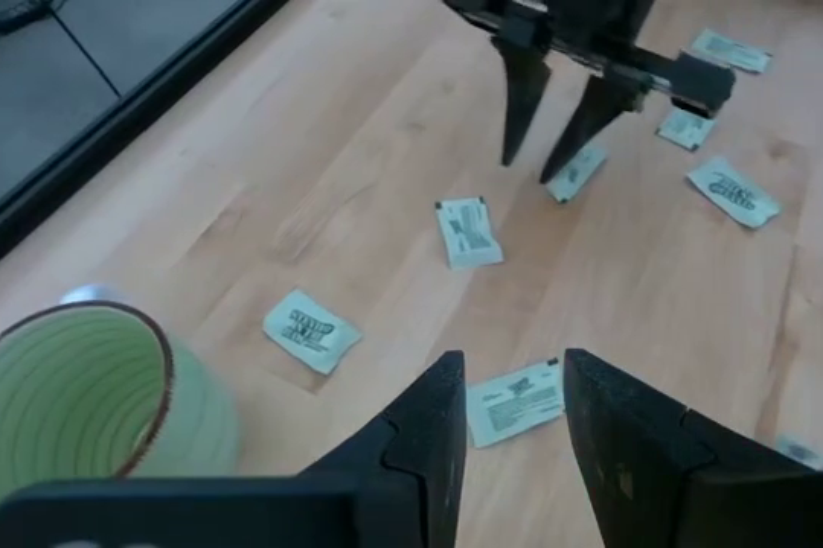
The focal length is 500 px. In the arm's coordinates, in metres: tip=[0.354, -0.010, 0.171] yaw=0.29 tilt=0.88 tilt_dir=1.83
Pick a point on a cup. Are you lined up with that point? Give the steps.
Cup: at (104, 405)
Spot straight below the gripper: (475, 482)
Error right in the image ≈ -0.188 m
Error up in the image ≈ 0.031 m
Image right, in the arm's axes = (cos(yaw), sin(yaw)) = (cos(0.29), sin(0.29)) = (0.958, 0.286)
Image up, in the arm's axes = (-sin(yaw), cos(yaw)) = (-0.286, 0.958)
Move = error right × image right + error up × image up = -0.188 × (0.958, 0.286) + 0.031 × (-0.286, 0.958) = (-0.189, -0.024) m
Goal = tip + move = (0.354, -0.010) + (-0.189, -0.024) = (0.165, -0.034) m
Distance to move = √((-0.189)² + (-0.024)²) = 0.191 m
Lined up (within 0.02 m)? 0.191 ≥ 0.02, so no
